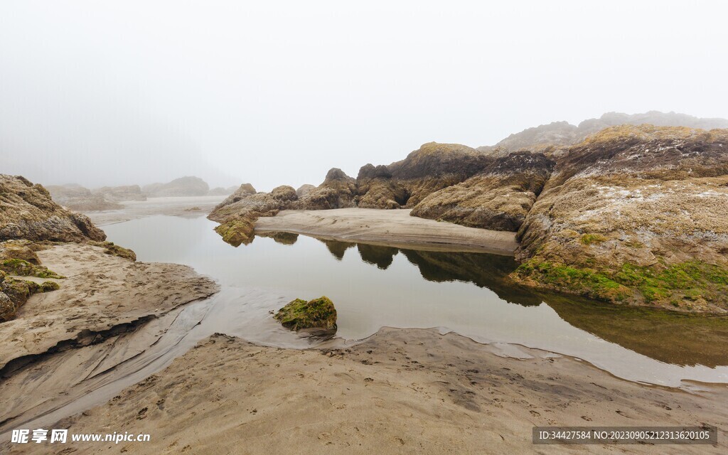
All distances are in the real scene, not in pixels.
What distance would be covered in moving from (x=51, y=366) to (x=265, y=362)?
16.0 ft

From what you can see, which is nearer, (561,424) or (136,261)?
(561,424)

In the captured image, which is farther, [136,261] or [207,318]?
[136,261]

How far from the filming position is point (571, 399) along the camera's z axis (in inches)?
199

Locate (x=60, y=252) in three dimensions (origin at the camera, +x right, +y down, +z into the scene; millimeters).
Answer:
(-15928, 1326, 13250)

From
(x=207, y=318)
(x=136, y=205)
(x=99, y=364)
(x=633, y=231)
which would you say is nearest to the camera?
(x=99, y=364)

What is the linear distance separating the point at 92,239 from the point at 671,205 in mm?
35189

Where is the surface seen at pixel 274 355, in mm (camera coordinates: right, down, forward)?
(-2287, 3289, 6465)

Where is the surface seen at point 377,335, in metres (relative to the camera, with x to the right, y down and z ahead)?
(0.41, 3.39, 7.93)

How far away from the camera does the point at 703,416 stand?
15.4 feet

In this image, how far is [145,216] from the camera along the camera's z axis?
4466 centimetres

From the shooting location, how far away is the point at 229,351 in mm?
6789

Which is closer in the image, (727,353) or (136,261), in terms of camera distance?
(727,353)

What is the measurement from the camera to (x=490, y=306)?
1023cm

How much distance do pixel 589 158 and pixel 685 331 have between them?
18134 mm

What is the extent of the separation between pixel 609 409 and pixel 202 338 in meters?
10.1

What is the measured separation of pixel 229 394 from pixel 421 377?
3.87m

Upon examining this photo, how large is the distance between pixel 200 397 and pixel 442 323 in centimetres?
706

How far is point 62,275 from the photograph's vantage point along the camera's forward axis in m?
10.5

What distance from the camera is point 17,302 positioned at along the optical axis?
766cm

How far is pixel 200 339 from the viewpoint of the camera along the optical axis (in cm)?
763

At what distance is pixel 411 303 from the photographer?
10469 mm

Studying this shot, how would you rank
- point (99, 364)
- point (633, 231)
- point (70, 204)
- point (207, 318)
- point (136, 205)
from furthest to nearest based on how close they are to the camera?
point (136, 205)
point (70, 204)
point (633, 231)
point (207, 318)
point (99, 364)
